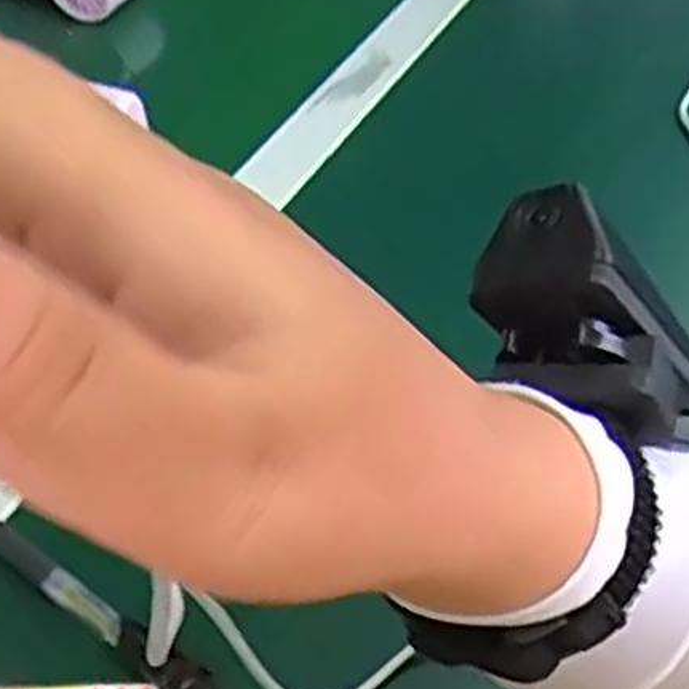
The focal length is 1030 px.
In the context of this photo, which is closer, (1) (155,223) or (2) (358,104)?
(1) (155,223)

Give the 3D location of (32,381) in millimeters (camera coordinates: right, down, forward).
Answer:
(-33, 4, 111)

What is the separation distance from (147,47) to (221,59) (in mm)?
353

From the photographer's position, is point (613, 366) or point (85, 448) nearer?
point (85, 448)

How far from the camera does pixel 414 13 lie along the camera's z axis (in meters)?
0.705

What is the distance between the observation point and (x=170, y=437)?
12.2 centimetres

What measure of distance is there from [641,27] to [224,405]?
2.409 feet

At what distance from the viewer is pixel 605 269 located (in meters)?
0.208

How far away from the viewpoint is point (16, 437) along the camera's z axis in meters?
0.113

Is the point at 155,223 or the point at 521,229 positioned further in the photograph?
the point at 521,229

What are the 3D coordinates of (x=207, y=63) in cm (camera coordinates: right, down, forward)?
(-15.0, -30.8, 113.7)

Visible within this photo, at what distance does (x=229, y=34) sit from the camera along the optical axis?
1.096 m

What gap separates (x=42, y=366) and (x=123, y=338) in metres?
0.012

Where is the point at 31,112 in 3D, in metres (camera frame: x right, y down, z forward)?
(-0.041, -0.030, 0.135)

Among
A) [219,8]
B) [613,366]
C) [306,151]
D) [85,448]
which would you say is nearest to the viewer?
[85,448]

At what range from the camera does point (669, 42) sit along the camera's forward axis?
771mm

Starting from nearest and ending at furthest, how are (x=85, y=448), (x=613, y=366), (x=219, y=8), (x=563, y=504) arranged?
(x=85, y=448) < (x=563, y=504) < (x=613, y=366) < (x=219, y=8)

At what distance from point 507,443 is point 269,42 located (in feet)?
3.188

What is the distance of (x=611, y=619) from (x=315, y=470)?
10.3cm

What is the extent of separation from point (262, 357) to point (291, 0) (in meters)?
0.958

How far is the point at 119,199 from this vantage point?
0.135 metres

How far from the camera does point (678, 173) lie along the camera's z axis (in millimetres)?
608

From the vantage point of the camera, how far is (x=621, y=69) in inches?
31.43
